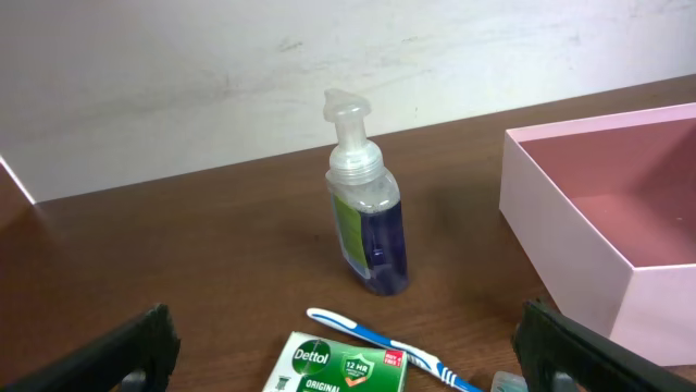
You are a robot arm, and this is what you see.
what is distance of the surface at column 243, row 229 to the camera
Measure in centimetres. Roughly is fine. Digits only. 45
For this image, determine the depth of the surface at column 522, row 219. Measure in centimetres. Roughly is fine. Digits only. 32
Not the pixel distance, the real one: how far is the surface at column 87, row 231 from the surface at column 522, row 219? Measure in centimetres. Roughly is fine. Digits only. 58
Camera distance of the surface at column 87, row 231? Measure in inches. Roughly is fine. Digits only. 20
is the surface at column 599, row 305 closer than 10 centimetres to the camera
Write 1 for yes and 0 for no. 0
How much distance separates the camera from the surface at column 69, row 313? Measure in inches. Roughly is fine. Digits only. 15
